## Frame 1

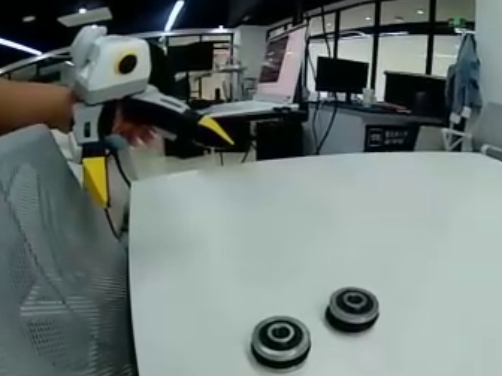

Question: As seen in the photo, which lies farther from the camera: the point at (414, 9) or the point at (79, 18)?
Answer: The point at (79, 18).

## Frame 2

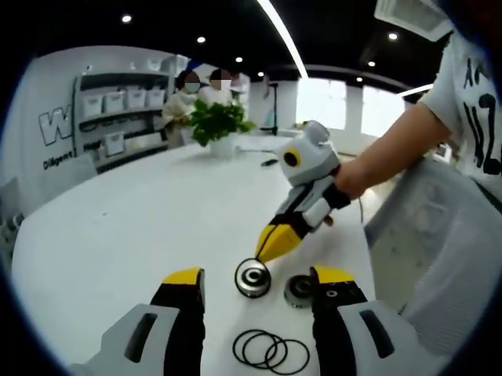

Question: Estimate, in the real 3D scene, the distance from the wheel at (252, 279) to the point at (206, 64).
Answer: Around 4.33 metres.

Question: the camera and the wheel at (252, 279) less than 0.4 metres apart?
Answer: Yep.

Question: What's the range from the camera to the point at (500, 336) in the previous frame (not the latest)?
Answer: Around 0.19 metres.

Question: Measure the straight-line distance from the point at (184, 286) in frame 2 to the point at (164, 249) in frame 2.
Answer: Around 0.20 metres.

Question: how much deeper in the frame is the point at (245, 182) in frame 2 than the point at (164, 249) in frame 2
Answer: Around 0.27 metres.

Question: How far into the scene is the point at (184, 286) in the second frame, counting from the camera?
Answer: Around 0.08 metres.

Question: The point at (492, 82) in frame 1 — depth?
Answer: Around 1.85 metres.

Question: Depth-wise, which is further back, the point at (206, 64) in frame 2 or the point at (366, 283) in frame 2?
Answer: The point at (206, 64) in frame 2.

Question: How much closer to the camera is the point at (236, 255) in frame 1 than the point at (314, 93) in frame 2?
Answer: 3.67 metres.

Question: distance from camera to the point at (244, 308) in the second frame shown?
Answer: Around 0.16 metres.

